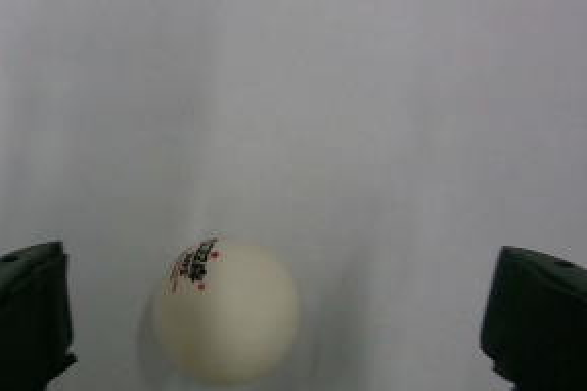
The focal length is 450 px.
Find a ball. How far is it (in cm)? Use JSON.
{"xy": [228, 308], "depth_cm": 10.7}
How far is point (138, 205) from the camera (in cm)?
14.6
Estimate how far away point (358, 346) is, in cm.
14.2
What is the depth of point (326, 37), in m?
0.14
